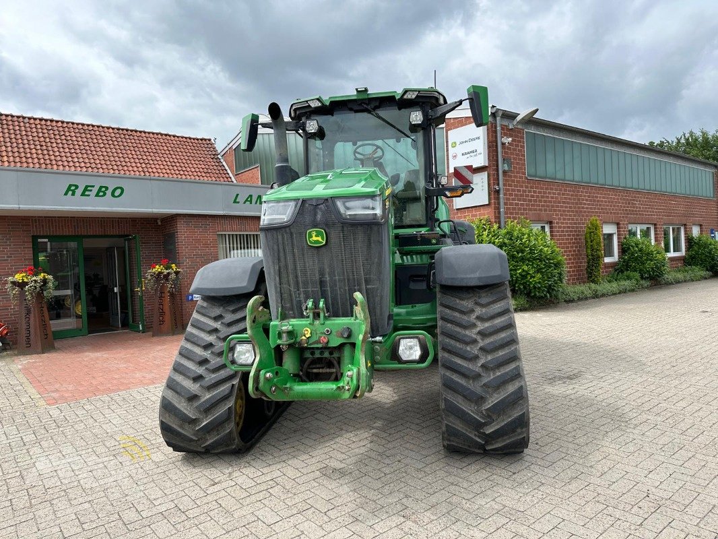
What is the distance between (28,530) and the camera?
297 centimetres

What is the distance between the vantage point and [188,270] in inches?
453

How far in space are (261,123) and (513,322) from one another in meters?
2.67

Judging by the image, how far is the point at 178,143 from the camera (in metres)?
15.4

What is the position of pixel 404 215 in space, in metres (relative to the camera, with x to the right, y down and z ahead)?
(0.41, -0.48, 4.57)

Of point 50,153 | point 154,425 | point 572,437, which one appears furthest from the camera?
point 50,153

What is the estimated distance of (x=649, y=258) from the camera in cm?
1686

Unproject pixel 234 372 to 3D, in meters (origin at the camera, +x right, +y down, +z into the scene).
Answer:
(-0.92, 0.76, 3.75)

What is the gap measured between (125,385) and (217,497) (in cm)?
396

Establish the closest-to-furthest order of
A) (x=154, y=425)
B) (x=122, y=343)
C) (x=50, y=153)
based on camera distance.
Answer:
(x=154, y=425) → (x=122, y=343) → (x=50, y=153)

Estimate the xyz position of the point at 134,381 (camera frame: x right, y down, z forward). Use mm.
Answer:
(-3010, 1503, 6766)

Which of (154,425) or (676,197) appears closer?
(154,425)

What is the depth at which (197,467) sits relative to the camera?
12.3 ft

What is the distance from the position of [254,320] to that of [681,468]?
309 centimetres

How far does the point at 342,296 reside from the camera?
3.46m

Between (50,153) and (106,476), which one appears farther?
(50,153)

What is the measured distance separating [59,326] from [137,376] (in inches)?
214

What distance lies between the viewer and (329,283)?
11.3 feet

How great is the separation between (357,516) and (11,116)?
14628mm

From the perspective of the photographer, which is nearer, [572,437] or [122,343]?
[572,437]

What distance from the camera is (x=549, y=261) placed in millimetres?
12250

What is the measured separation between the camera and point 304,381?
3549 mm

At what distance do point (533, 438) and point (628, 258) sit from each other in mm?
15053
